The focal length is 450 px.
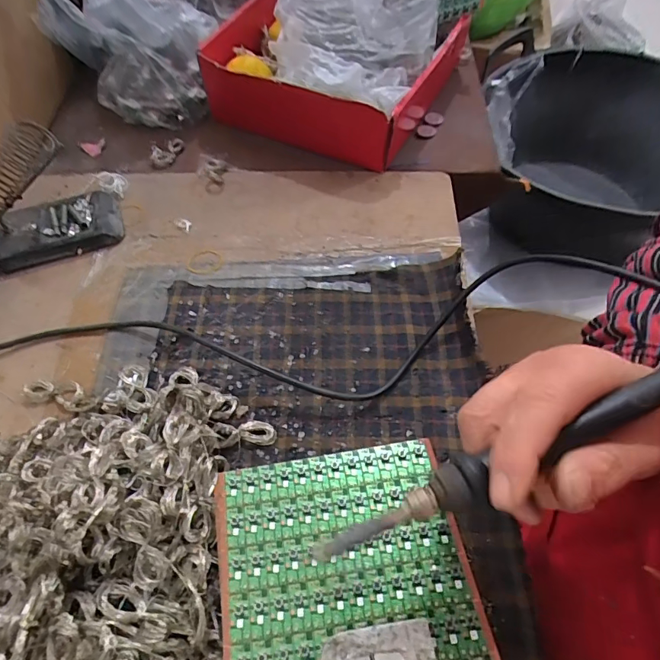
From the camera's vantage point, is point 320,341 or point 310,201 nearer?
point 320,341

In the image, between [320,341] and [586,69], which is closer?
[320,341]

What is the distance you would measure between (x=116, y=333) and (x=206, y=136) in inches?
10.10

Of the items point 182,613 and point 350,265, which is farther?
point 350,265

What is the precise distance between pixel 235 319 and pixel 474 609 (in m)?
0.248

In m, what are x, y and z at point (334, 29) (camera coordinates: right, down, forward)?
(0.004, -0.290, 0.443)

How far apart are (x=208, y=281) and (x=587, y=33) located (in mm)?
1690

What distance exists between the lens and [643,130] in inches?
30.23

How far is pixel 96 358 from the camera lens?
1.121 ft

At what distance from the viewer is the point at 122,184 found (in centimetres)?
43.9

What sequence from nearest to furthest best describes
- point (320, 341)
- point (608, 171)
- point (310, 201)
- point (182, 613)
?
point (182, 613)
point (320, 341)
point (310, 201)
point (608, 171)

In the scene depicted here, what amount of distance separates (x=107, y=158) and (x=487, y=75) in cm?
53.4

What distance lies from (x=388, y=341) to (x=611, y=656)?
229mm

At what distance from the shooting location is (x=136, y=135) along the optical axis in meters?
0.495

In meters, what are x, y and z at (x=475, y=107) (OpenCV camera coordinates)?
(0.160, -0.247, 0.512)

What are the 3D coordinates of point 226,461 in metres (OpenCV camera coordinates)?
(-0.068, 0.087, 0.292)

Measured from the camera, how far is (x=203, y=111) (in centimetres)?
49.9

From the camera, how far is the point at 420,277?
14.87 inches

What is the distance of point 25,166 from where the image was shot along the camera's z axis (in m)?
0.361

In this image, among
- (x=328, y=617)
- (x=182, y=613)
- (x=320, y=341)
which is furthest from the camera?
(x=320, y=341)

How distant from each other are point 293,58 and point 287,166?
3.86 inches

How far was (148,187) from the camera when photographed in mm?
445

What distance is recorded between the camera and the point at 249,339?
1.141 feet
